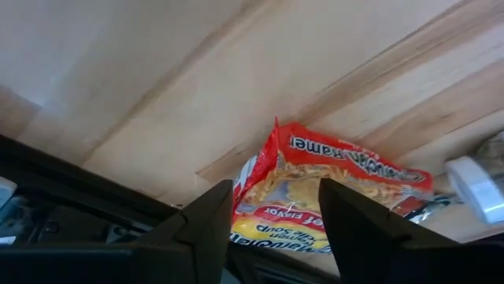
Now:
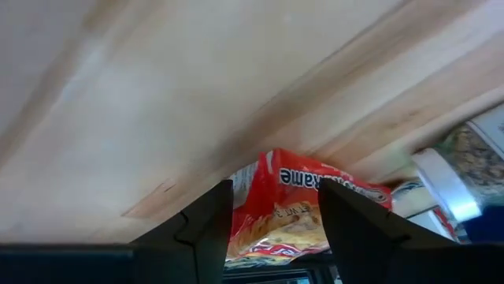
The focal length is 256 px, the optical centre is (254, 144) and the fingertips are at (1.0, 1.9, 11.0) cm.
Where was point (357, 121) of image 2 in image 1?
[394, 118]
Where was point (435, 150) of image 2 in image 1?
[469, 157]
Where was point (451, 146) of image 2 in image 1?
[483, 153]
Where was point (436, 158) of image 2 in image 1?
[470, 163]
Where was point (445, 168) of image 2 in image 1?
[477, 172]
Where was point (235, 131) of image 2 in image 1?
[307, 105]
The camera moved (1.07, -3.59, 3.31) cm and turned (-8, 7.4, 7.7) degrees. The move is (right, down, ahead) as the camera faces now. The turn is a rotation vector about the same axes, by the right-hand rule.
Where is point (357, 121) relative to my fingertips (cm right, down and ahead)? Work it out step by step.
In image 1: (394, 118)
Lens distortion: small
With the camera's turn undone = (394, 118) rotated by (8, -7.4, -7.7) degrees = (350, 68)
Disparity in y = 68 - 121 = -53 px
Pixels from centre = 68 - 144 = -76 px
Depth = (focal length * move down - pixels from centre * move ahead) / disparity = (256 * (-3.59) - (-76) * 3.31) / (-53) = (-919.04 - (-251.56)) / (-53) = -667.48 / (-53) = 12.6 cm
Right of the camera = (x - centre x) * depth / focal length = (357 - 254) * 12.6 / 256 = 5.1 cm
Down from the camera = (y - centre y) * depth / focal length = (121 - 144) * 12.6 / 256 = -1.1 cm
Offset = (right, down, depth) - fingertips = (5.1, -1.1, 12.6) - (1.0, 1.9, 11.0) = (4.1, -3.0, 1.6) cm
Between the fingers? no
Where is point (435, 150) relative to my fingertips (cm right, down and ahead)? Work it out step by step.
In image 1: (469, 157)
Lens distortion: small
With the camera's turn undone = (469, 157) rotated by (8, -7.4, -7.7) degrees = (417, 97)
Disparity in y = 97 - 150 = -53 px
Pixels from centre = 97 - 144 = -47 px
Depth = (focal length * move down - pixels from centre * move ahead) / disparity = (256 * (-3.59) - (-47) * 3.31) / (-53) = (-919.04 - (-155.57)) / (-53) = -763.47 / (-53) = 14.4 cm
Right of the camera = (x - centre x) * depth / focal length = (435 - 254) * 14.4 / 256 = 10.2 cm
Down from the camera = (y - centre y) * depth / focal length = (150 - 144) * 14.4 / 256 = 0.3 cm
Offset = (right, down, depth) - fingertips = (10.2, 0.3, 14.4) - (1.0, 1.9, 11.0) = (9.2, -1.6, 3.4) cm
Between the fingers? no
